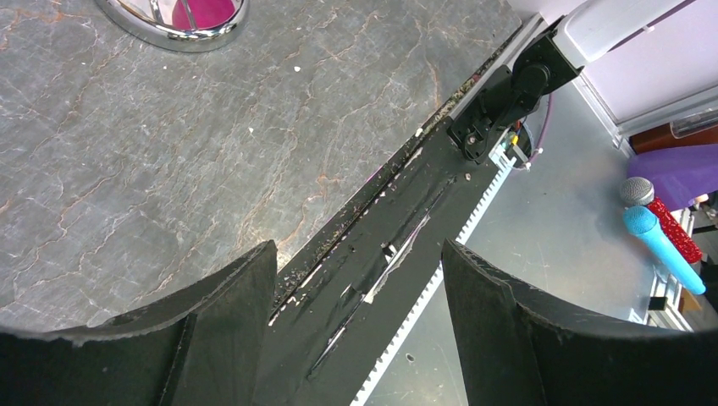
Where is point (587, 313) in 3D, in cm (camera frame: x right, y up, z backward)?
(4.9, -2.4, -8.0)

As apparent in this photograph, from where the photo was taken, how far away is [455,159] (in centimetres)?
50.5

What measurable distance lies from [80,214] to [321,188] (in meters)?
0.21

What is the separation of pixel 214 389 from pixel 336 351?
0.964 ft

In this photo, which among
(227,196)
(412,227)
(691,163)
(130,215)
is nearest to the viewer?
(130,215)

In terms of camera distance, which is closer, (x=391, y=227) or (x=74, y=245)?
(x=74, y=245)

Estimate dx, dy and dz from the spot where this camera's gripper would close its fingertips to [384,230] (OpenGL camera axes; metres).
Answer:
(0.025, -0.011, -0.274)

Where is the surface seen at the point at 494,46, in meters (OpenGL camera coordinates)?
(0.219, 0.269, -0.617)

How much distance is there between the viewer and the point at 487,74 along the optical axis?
589 mm

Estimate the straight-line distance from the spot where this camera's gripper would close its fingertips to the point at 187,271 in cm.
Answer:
23.2

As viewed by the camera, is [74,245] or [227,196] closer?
[74,245]

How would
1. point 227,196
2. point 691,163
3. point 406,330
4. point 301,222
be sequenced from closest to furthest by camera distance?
point 227,196 → point 301,222 → point 406,330 → point 691,163

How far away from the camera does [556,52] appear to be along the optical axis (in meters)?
0.42

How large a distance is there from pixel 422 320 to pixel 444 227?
0.12m

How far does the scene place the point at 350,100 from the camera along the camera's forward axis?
17.55 inches

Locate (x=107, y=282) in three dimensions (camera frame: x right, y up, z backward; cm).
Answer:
(-20.5, -6.2, -29.0)

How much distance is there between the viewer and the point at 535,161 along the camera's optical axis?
59.0 centimetres

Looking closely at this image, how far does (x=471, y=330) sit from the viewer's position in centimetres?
11.1

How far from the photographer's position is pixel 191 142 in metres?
0.34

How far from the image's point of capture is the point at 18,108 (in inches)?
11.33

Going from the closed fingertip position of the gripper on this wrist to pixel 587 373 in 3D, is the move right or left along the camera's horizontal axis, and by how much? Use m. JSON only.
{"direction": "right", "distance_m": 0.036}

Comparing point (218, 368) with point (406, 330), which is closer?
point (218, 368)

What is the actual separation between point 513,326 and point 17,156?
367 mm

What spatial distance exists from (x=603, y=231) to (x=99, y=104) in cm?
73.2

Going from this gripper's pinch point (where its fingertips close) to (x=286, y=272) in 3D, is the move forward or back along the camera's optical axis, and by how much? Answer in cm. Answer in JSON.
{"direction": "forward", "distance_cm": 21.1}

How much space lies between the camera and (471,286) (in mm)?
113
